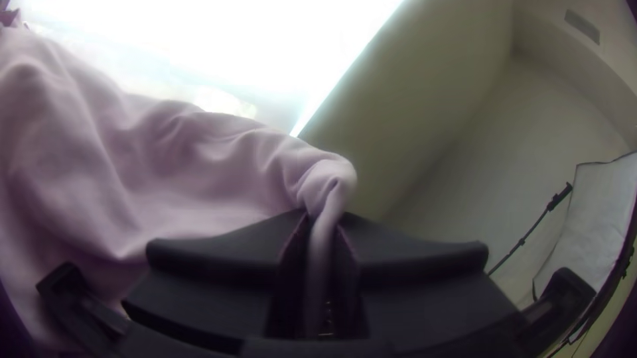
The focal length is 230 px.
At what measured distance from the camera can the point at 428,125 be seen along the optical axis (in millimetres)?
886

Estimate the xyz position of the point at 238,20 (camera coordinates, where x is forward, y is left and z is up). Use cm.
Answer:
(34.6, 14.6, 23.8)

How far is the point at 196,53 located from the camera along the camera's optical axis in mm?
358

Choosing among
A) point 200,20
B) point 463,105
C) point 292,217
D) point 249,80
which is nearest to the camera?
point 292,217

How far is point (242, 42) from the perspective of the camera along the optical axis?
0.38 meters

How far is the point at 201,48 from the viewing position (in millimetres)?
353

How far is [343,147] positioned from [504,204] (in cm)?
88.8

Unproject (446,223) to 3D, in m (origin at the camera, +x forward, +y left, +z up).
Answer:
(1.035, -0.674, -0.381)

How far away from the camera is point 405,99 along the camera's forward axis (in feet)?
2.32

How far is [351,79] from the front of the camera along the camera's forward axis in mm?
550

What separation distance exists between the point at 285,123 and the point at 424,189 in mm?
963

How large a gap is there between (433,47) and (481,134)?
0.69 metres

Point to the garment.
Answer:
[166, 179]

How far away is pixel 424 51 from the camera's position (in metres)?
0.61

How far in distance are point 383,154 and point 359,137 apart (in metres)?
0.19

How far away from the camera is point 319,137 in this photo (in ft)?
2.07

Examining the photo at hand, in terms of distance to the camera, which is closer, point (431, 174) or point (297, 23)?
point (297, 23)
